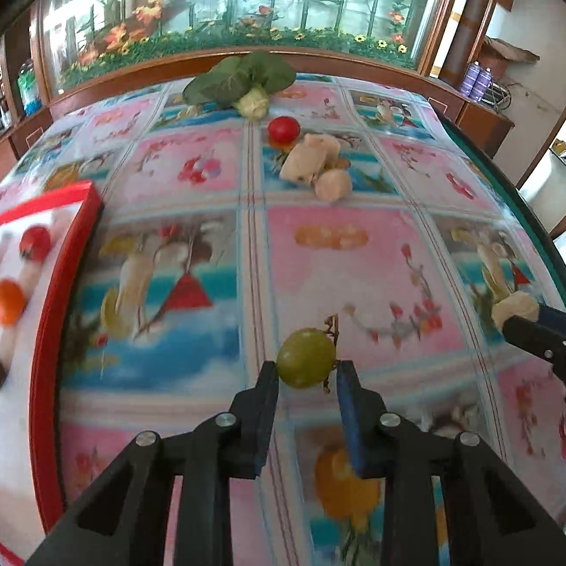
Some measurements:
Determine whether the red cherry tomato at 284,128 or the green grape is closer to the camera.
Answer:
The green grape
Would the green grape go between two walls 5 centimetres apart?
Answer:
Yes
